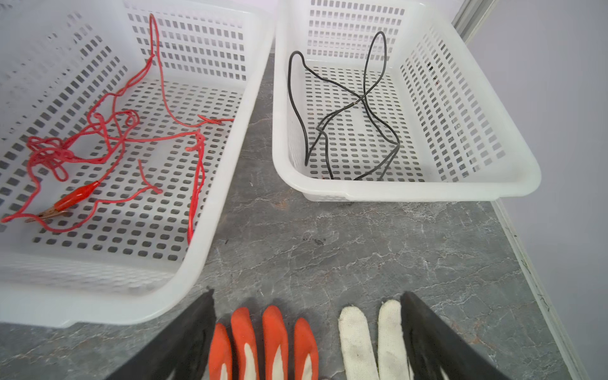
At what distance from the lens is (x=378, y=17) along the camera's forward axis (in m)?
0.37

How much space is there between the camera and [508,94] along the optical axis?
14.01 inches

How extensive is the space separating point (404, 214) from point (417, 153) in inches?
4.02

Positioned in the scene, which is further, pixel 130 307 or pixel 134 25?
pixel 134 25

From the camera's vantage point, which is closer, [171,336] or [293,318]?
[171,336]

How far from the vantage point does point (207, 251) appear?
143mm

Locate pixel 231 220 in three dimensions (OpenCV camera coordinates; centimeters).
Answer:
(-9.1, 4.3, 25.8)

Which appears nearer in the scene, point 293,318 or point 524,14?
point 293,318

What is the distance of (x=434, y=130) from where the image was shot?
1.058 feet

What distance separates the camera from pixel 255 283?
0.758ft

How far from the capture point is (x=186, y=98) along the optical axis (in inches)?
13.11

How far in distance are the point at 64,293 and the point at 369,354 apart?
239 mm

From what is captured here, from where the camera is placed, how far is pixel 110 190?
25.4cm

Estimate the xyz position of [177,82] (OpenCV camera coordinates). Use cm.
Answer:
(-21.1, -15.3, 34.7)

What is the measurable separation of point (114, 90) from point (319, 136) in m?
0.31

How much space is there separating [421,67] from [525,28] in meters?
0.16

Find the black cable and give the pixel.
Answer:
(362, 98)

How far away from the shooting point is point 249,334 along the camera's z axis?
7.47 inches
